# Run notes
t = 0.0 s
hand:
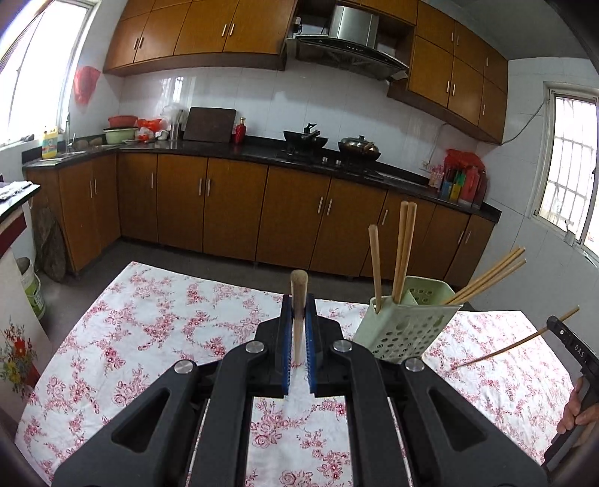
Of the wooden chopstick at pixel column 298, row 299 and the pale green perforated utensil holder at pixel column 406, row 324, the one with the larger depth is the pale green perforated utensil holder.
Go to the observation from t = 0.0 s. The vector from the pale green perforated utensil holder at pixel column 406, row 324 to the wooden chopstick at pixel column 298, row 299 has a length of twenty-two centimetres.
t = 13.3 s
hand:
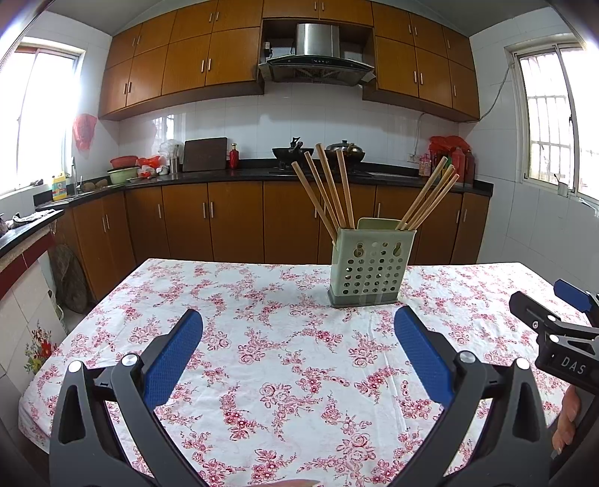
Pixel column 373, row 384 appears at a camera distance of twenty-three centimetres.
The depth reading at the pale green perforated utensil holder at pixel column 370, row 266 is thirty-six centimetres.
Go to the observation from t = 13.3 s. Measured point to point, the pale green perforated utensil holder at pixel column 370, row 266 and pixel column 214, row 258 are one hundred forty-seven centimetres apart.
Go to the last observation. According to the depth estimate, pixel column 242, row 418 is nineteen centimetres from the camera.
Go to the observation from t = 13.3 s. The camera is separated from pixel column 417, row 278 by forty-nine centimetres.
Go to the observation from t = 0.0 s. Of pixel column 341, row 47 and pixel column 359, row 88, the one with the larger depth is pixel column 359, row 88.
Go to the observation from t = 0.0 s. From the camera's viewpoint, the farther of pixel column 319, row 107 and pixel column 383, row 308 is pixel column 319, row 107.
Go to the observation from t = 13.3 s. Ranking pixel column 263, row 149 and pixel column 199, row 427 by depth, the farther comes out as pixel column 263, row 149.
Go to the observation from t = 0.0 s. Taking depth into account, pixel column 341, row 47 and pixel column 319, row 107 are sixty centimetres apart.
